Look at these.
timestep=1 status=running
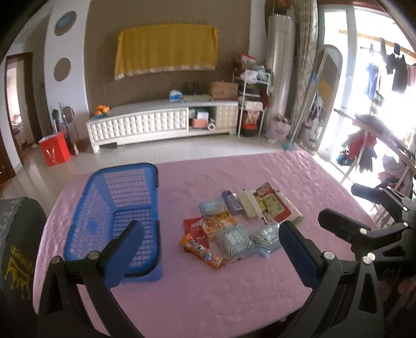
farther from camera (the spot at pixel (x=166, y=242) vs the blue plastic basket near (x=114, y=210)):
the blue plastic basket near (x=114, y=210)
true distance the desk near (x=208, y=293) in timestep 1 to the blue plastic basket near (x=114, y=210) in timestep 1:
0.32 m
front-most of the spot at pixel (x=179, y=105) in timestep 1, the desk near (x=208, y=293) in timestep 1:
the desk near (x=208, y=293) in timestep 1
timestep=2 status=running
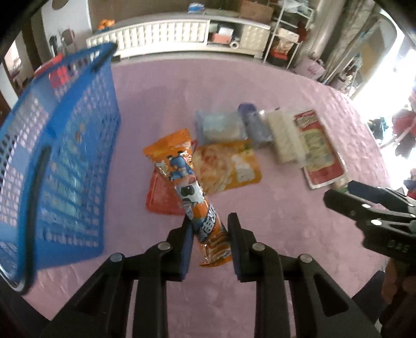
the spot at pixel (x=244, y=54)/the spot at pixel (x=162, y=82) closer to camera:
the spot at pixel (x=162, y=82)
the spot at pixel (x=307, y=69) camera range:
1.13 m
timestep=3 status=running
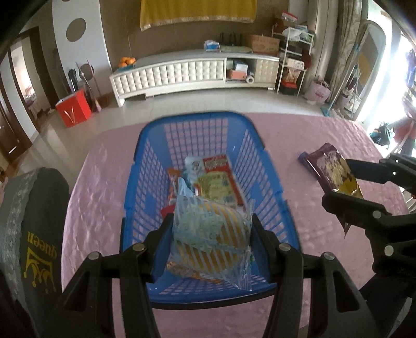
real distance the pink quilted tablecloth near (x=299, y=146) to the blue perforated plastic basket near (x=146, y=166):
0.39 m
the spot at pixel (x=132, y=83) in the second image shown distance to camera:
0.26 m
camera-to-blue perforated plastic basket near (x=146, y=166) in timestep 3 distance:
0.22 m
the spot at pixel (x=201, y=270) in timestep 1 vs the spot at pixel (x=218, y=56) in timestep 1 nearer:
the spot at pixel (x=201, y=270) in timestep 1
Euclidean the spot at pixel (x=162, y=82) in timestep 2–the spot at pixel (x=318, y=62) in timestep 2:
1.73 m
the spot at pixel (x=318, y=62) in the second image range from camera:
1.04 m
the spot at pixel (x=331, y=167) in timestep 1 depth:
1.50 m
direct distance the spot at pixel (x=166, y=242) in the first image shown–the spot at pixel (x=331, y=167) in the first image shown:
1.94 m
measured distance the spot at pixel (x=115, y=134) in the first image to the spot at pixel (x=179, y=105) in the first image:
0.75 m
